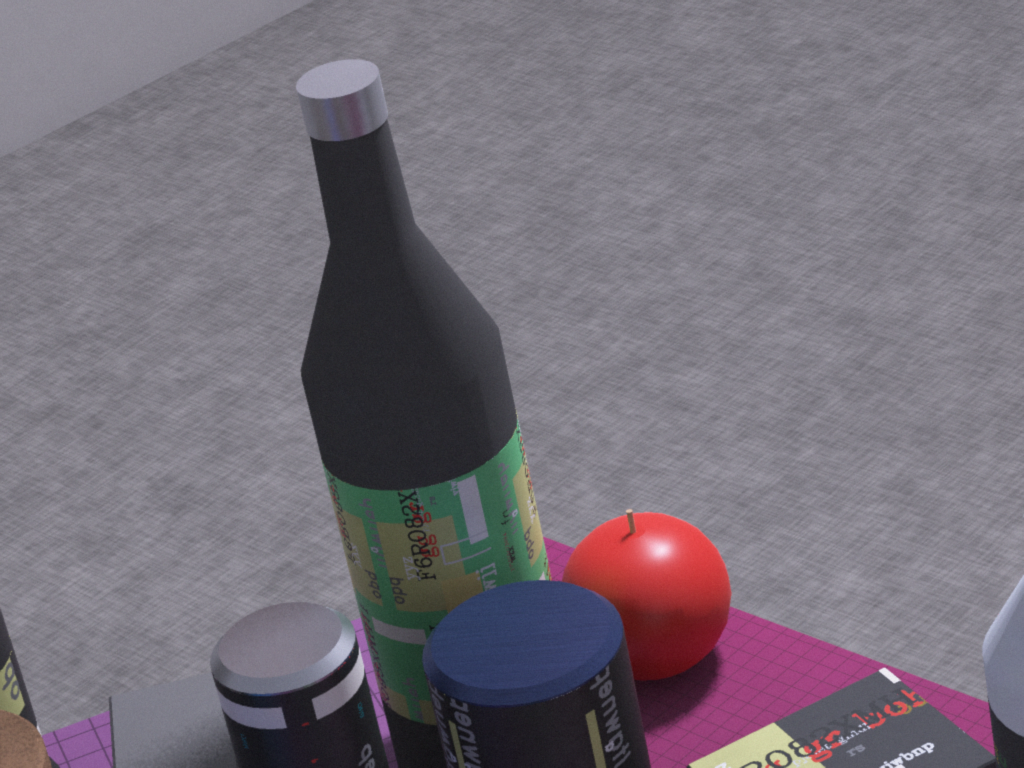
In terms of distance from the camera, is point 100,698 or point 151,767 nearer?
point 151,767

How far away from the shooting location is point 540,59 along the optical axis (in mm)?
3862

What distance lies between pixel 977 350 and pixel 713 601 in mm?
1884

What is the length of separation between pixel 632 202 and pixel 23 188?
776 millimetres

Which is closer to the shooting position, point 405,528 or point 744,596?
point 405,528

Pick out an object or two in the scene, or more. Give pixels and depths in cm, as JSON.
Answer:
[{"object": "bottle", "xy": [406, 409], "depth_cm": 116.3}]

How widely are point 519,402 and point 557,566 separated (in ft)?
5.92

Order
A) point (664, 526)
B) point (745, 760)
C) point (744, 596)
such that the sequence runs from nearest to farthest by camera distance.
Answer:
point (745, 760) → point (664, 526) → point (744, 596)

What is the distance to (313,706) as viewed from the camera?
112.7 cm

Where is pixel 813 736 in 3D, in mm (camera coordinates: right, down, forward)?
(114, 133, 1213)

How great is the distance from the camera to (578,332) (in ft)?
10.80

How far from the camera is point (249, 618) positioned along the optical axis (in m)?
1.16

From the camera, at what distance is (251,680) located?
1.12 meters

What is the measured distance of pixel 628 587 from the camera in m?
1.27

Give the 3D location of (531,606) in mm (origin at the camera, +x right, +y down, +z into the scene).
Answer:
(7, 82, 1174)

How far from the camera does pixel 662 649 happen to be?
127.5cm

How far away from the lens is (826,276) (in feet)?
10.82

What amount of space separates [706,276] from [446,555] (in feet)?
7.10
